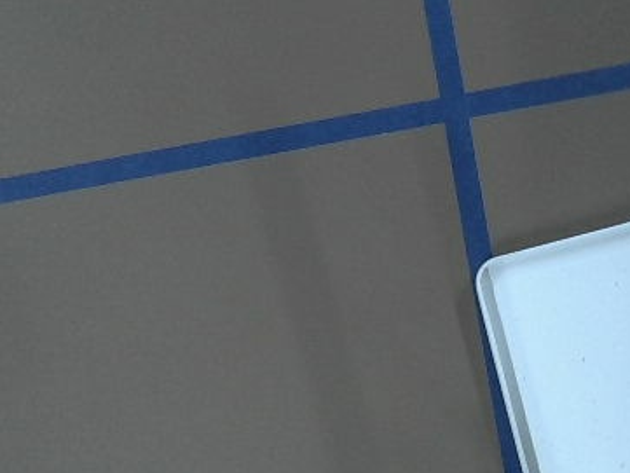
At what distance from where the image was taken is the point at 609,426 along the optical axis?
0.316 m

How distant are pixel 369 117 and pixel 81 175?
11.9 centimetres

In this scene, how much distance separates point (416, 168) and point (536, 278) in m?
0.065

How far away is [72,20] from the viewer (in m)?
0.337

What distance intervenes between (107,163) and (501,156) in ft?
0.521

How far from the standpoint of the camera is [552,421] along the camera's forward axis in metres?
0.317

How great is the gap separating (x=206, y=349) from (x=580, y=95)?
0.181 meters

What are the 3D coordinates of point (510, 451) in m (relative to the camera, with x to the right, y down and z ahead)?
(0.079, 0.086, 0.320)

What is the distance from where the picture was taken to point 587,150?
32.4cm

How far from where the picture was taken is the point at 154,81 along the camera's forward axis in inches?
13.16

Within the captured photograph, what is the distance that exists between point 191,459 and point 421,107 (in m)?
0.170

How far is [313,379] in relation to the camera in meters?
0.326

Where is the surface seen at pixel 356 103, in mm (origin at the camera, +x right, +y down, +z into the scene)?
(17, -53, 330)

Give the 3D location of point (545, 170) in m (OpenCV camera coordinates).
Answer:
(0.092, -0.026, 0.325)

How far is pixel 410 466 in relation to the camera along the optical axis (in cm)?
32.2

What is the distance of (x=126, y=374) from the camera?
0.330 meters

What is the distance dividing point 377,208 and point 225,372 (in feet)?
0.297

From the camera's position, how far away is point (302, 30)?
13.07 inches
